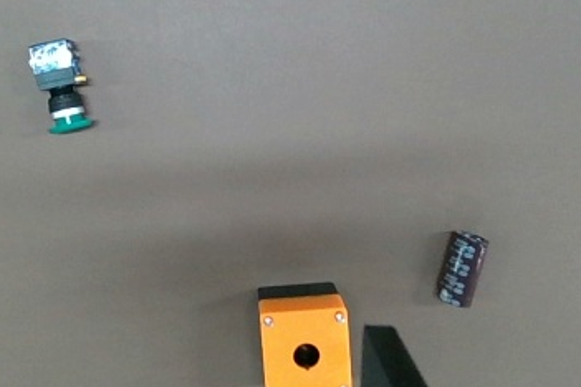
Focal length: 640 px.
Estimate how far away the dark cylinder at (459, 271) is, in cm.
57.1
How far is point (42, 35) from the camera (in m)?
0.57
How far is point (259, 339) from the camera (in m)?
0.59
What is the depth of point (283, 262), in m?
0.58
